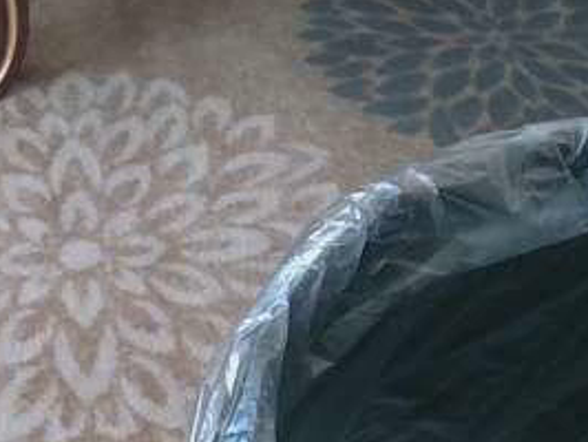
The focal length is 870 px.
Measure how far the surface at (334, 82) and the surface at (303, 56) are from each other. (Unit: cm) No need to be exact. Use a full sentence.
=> The vector from the surface at (334, 82) to the surface at (303, 56) has a length of 5 centimeters.
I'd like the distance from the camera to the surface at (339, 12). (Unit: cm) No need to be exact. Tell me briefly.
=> The surface at (339, 12) sits 91 centimeters from the camera.
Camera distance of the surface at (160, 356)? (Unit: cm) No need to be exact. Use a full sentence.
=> Measured from the camera, the surface at (160, 356) is 58 centimeters away.
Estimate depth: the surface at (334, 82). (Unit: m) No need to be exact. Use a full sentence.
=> Looking through the camera, the surface at (334, 82) is about 0.83 meters away.
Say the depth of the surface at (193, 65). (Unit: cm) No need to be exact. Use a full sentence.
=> The surface at (193, 65) lies at roughly 83 centimeters from the camera.
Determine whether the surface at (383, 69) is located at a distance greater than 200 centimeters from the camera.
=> no
